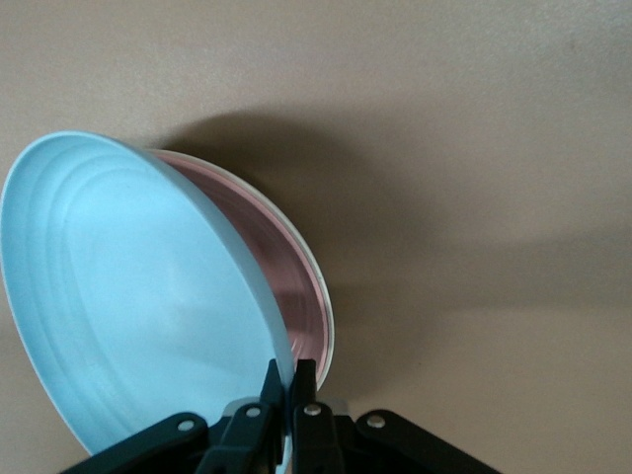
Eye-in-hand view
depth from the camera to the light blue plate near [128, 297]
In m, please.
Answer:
Around 0.212 m.
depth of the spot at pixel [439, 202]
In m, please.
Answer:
Around 0.196 m.
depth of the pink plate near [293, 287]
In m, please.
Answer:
Around 0.217 m.
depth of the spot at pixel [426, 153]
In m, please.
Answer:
Around 0.189 m.
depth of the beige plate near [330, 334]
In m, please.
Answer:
Around 0.209 m.
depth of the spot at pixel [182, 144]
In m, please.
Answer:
Around 0.218 m.
